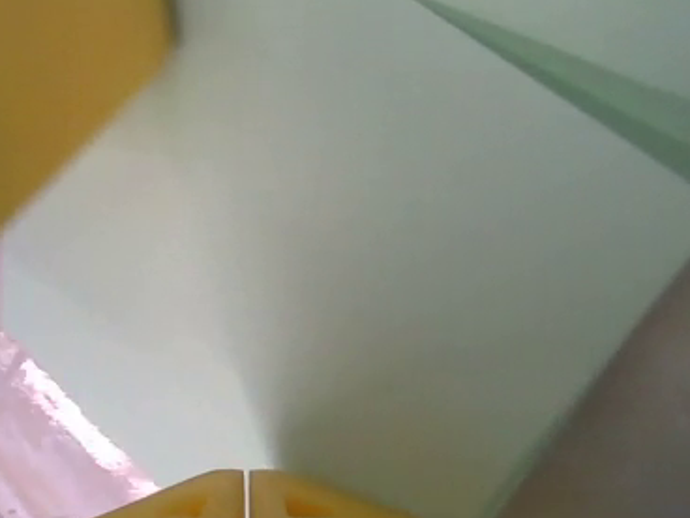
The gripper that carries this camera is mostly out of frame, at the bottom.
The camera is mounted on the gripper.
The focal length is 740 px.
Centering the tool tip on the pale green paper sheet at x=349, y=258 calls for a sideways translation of 1.2 cm right.
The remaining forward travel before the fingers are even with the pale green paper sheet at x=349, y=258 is 0.8 cm.
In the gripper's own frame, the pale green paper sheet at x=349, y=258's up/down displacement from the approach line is 3.1 cm up.
